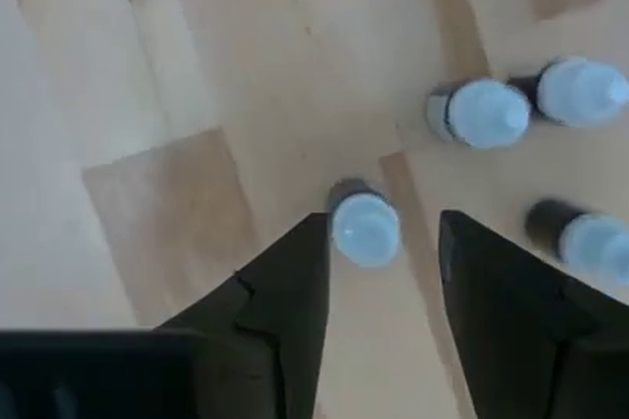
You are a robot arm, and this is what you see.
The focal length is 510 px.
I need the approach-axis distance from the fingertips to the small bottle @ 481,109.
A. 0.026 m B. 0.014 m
A.
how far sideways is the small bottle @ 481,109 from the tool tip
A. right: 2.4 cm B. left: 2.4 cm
A.
